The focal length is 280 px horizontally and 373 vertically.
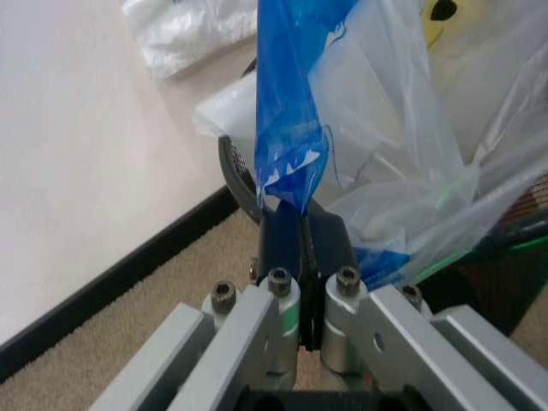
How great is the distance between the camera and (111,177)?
0.457 meters

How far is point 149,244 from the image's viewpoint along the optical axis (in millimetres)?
545

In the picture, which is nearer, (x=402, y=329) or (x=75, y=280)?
(x=402, y=329)

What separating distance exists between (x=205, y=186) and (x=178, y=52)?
8.16 inches

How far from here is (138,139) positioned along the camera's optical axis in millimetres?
453

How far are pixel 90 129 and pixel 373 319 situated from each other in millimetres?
464

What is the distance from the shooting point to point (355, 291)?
9.2 cm

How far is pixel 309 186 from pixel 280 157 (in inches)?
0.67

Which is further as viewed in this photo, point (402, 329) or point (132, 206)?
point (132, 206)

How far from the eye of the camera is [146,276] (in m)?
0.568

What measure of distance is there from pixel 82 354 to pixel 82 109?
1.059 feet

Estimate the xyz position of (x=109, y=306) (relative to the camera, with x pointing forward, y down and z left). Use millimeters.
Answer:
(547, 144, 322)

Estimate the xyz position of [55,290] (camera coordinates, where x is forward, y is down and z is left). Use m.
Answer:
(0.490, 0.109, 0.385)

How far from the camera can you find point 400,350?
0.070 meters

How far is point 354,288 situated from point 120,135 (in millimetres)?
451

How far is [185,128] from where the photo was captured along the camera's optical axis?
485mm

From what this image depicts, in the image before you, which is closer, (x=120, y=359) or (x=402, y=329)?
(x=402, y=329)

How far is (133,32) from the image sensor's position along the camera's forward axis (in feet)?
1.254

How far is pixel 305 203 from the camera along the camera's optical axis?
0.135m

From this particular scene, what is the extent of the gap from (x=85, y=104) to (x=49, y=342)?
1.150 ft

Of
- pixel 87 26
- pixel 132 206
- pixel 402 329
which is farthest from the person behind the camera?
pixel 132 206

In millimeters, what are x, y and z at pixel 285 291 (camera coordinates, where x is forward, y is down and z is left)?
(93, 21, -4)

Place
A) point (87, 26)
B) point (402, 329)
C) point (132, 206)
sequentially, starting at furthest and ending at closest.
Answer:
point (132, 206) > point (87, 26) > point (402, 329)
